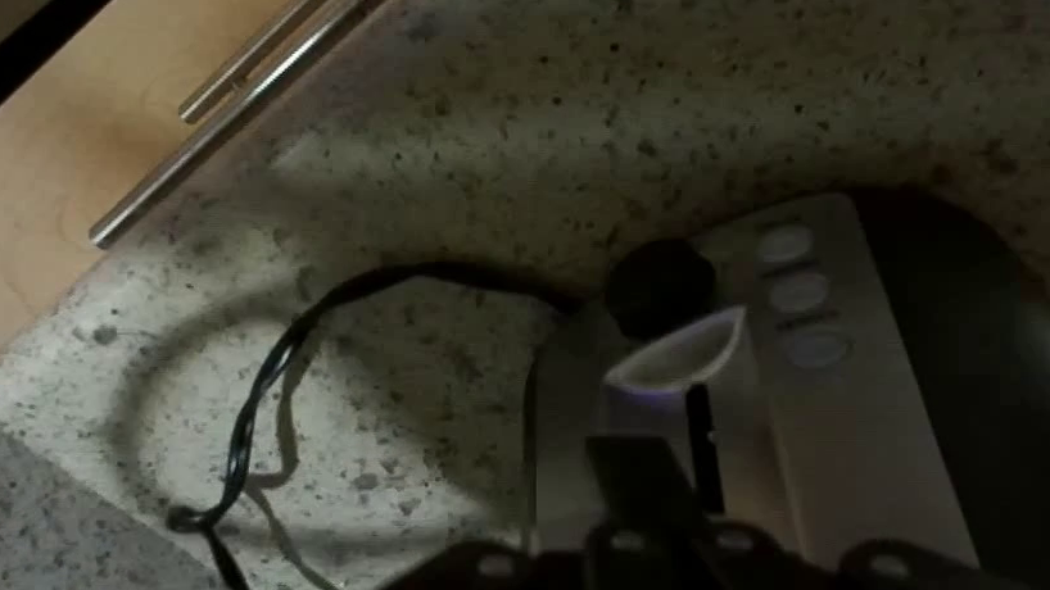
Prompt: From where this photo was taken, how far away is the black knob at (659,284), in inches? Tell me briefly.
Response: Approximately 10 inches.

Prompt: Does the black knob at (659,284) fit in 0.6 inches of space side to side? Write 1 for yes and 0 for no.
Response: 0

